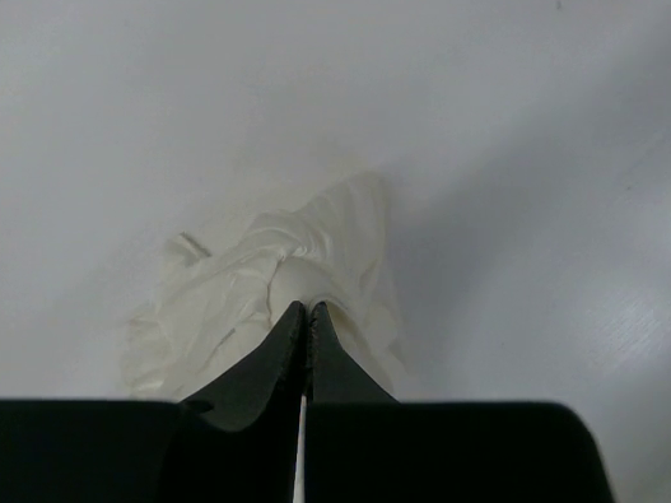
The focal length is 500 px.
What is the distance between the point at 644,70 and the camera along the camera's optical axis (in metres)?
0.40

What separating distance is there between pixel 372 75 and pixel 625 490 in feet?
1.25

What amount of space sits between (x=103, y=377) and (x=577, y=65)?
18.34 inches

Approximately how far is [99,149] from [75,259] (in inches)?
3.78

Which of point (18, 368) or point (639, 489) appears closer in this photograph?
point (639, 489)

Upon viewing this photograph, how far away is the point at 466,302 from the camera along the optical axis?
1.304 feet

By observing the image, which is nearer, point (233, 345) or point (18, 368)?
point (233, 345)

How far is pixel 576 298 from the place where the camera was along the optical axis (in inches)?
15.47

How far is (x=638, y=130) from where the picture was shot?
40.0 centimetres

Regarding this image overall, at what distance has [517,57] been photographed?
1.345ft

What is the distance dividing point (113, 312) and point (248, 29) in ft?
0.87

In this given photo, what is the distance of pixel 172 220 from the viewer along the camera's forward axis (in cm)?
41.6

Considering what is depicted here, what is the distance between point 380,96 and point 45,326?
13.45 inches

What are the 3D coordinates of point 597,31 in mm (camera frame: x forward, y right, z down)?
(408, 214, -180)

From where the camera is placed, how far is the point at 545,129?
40.4 centimetres

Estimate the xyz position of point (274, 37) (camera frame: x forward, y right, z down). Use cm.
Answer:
(42.3, -5.2, -18.1)

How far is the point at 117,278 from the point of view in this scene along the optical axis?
415mm

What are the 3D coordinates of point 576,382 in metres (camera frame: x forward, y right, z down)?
(0.388, 0.187, 0.102)

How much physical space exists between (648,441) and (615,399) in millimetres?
39

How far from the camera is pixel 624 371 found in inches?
15.23
